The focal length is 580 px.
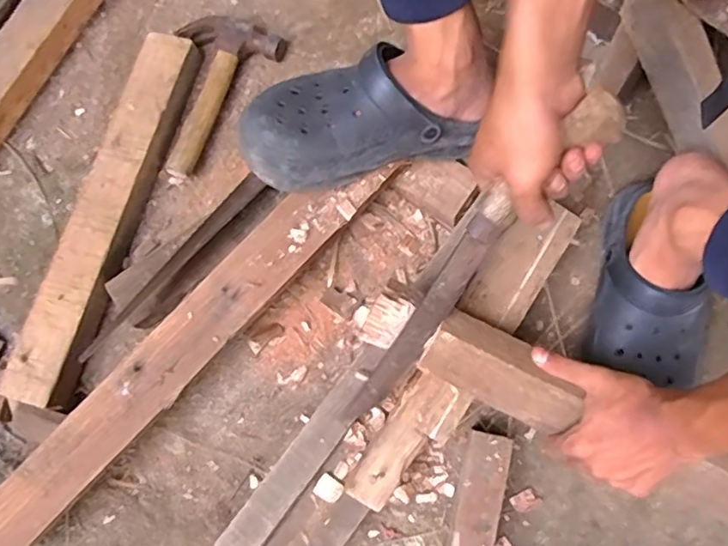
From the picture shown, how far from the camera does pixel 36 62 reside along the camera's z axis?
73.5 cm

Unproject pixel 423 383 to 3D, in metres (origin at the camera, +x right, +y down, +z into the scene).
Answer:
(0.057, 0.105, 0.552)

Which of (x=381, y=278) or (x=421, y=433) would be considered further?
(x=381, y=278)

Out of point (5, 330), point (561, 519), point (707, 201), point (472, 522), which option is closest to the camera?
point (707, 201)

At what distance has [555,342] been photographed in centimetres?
62.7

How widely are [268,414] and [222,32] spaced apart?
18.58 inches

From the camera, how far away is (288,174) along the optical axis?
0.56m

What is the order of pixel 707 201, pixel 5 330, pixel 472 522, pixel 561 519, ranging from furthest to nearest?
pixel 5 330 → pixel 561 519 → pixel 472 522 → pixel 707 201

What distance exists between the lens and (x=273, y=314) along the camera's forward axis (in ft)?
2.17

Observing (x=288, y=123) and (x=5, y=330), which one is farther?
(x=5, y=330)

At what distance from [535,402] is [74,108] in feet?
2.13

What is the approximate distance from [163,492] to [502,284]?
42.2cm

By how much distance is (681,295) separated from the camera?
53.5 centimetres

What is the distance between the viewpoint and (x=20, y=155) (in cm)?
73.6

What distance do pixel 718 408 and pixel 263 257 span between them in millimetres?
426

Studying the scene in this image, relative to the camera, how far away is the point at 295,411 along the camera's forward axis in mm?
639

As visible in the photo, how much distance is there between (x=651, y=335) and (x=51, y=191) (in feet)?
2.28

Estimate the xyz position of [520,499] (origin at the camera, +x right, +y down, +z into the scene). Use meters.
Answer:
(0.163, 0.235, 0.593)

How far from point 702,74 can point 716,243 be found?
19.0 centimetres

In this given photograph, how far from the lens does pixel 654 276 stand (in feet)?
1.74

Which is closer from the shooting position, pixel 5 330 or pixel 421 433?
pixel 421 433

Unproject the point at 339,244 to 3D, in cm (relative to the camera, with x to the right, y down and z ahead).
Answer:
(-2.8, -3.3, 67.5)

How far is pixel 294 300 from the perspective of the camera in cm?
66.3
